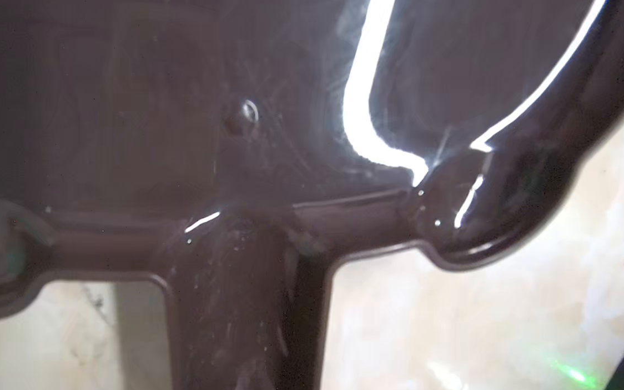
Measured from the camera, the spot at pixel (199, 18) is 6.6 centimetres away.
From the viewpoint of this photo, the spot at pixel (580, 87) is 10.5 centimetres away.
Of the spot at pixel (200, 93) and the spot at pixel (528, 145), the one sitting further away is the spot at pixel (528, 145).
